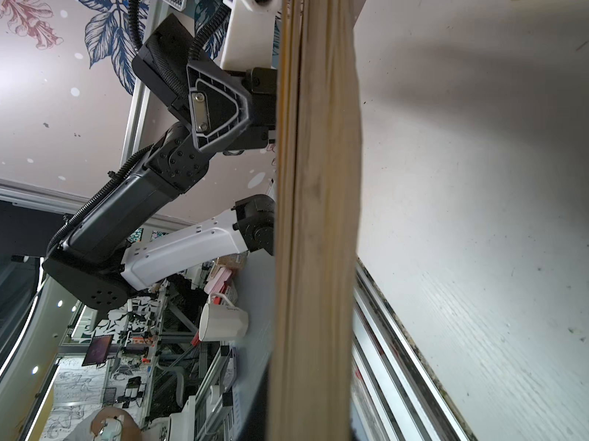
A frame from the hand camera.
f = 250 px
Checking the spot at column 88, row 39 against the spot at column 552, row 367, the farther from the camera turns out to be the spot at column 88, row 39.
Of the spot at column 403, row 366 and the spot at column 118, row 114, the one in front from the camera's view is the spot at column 403, row 366.
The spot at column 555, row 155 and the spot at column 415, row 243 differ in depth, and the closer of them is the spot at column 555, row 155.
